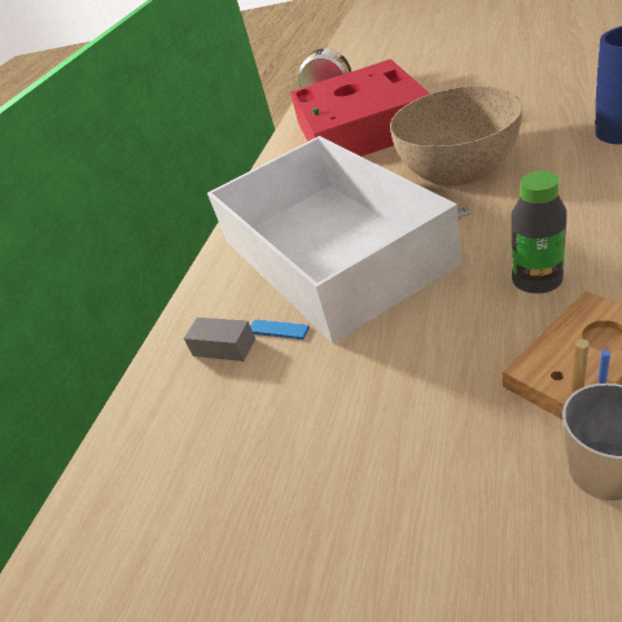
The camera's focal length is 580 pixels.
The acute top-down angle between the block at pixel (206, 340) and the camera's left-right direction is 19°.
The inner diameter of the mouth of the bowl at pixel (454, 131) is 6 in.
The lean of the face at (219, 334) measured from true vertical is 88°.
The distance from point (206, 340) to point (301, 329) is 4 in.
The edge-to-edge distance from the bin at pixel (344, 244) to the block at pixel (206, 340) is 2 in.
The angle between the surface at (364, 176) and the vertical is 0°.
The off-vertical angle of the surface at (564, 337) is 90°.
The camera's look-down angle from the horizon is 40°.
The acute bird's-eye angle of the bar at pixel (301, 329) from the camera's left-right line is 21°.
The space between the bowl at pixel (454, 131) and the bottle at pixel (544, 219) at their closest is 5 in.
